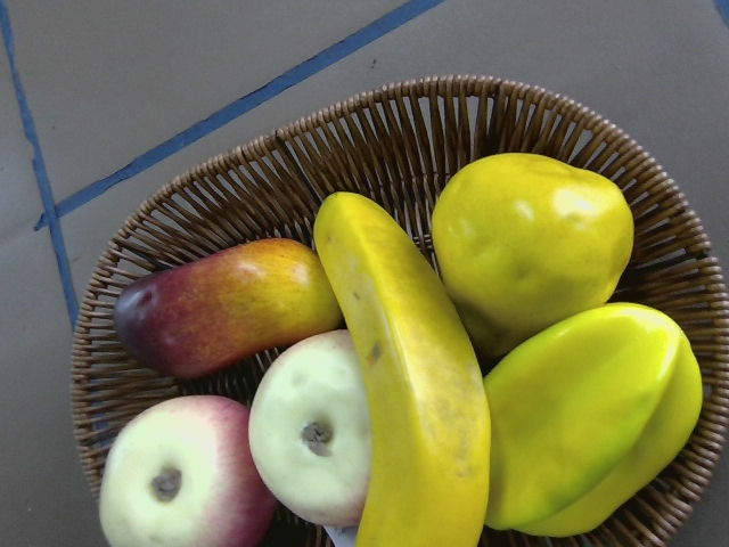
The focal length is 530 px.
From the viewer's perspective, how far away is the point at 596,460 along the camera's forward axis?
166mm

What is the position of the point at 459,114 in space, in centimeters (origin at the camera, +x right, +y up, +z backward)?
(4.3, 7.1, -23.9)

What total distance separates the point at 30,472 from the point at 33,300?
0.11 meters

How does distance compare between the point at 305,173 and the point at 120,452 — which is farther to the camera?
the point at 305,173

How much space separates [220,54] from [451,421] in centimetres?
25.9

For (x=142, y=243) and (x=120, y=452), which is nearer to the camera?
(x=120, y=452)

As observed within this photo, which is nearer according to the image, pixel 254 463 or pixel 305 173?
pixel 254 463

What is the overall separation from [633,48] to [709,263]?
0.11 m

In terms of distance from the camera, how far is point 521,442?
176 millimetres

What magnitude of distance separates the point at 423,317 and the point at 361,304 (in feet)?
0.08

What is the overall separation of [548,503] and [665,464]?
4.7 cm

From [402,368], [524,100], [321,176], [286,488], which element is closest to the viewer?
[402,368]

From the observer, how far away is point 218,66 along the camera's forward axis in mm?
315

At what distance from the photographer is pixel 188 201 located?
271 millimetres

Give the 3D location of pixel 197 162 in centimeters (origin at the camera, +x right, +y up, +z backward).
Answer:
(-10.1, 6.6, -31.6)

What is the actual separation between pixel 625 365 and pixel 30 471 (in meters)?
0.36

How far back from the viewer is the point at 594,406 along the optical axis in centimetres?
16.8

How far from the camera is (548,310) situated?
0.18m

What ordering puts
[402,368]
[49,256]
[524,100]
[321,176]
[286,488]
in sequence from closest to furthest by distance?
[402,368]
[286,488]
[524,100]
[321,176]
[49,256]

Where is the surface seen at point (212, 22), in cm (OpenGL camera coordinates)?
(-9.3, 15.1, -31.9)

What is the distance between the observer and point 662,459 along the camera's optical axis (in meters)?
0.18

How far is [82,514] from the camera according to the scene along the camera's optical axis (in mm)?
327

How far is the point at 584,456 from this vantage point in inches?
6.58
